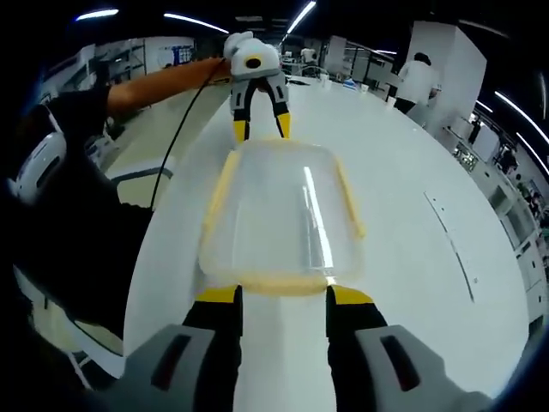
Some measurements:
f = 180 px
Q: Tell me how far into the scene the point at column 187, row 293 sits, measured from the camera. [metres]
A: The camera is 0.175 m from the point at column 187, row 293.
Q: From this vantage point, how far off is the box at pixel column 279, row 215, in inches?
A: Around 10.5 in.
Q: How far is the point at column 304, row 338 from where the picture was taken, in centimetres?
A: I'd estimate 15.7 cm.
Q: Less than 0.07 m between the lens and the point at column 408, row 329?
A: No.
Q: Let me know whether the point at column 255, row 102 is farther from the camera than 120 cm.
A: No.
